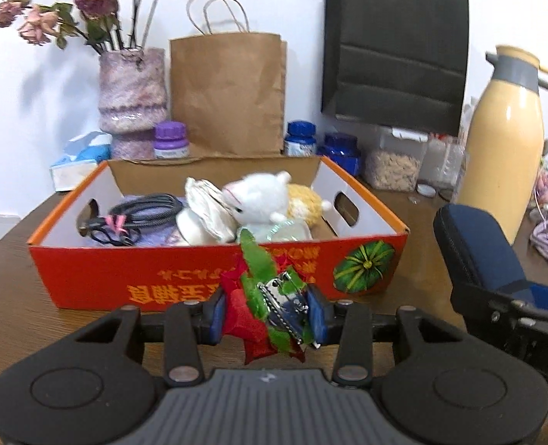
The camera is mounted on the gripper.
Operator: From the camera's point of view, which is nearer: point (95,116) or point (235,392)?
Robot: point (235,392)
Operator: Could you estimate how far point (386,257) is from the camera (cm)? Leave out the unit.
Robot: 23.9
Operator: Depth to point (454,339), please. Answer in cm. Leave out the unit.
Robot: 7.0
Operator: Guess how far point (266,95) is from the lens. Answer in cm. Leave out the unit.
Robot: 46.3
